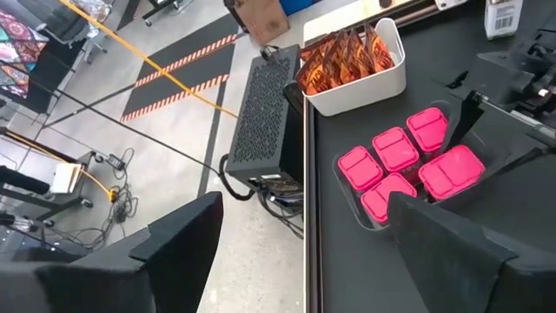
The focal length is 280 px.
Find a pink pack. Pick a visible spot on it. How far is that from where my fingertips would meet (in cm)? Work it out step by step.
Where the fingertips would meet: pixel (306, 208), depth ≈ 11.0 cm
Pink pack: pixel (453, 172), depth ≈ 35.2 cm
Forward = object depth - fingertip depth = 35.2 - 11.0 = 24.2 cm
Right of the fingertips ≈ 20.8 cm
Down from the fingertips ≈ -0.2 cm
Straight-line distance = sqrt(forward^2 + right^2 + down^2) = sqrt(24.2^2 + 20.8^2 + (-0.2)^2) = 31.9 cm
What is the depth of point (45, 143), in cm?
372.4
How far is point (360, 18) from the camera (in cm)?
69.3
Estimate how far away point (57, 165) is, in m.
2.69
